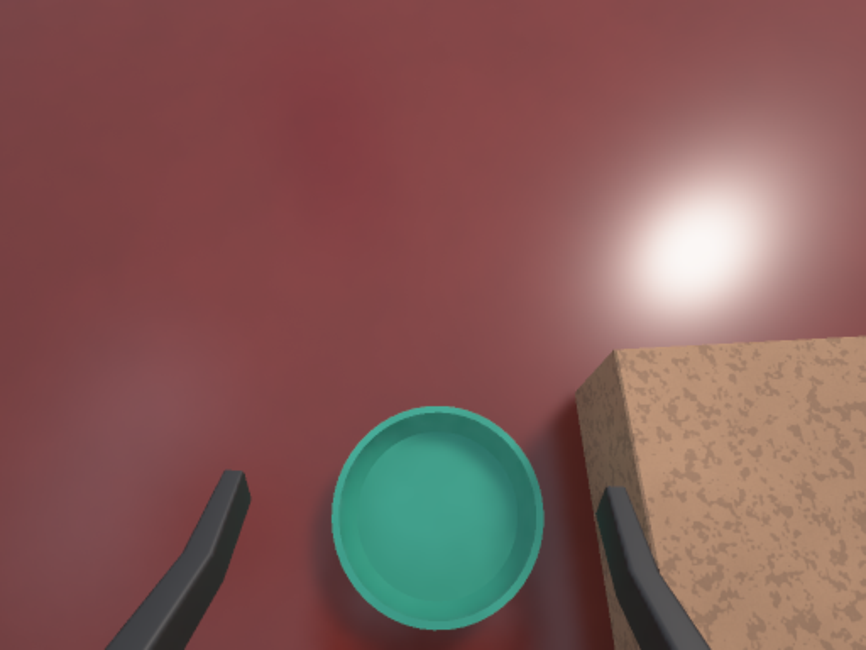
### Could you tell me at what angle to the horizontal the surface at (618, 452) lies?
90°

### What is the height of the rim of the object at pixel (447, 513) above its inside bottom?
1.4 cm

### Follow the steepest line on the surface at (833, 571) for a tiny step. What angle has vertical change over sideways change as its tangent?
0°

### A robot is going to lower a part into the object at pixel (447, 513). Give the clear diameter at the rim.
7.7 cm

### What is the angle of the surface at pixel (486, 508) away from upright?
90°

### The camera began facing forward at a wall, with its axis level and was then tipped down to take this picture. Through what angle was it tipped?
68°

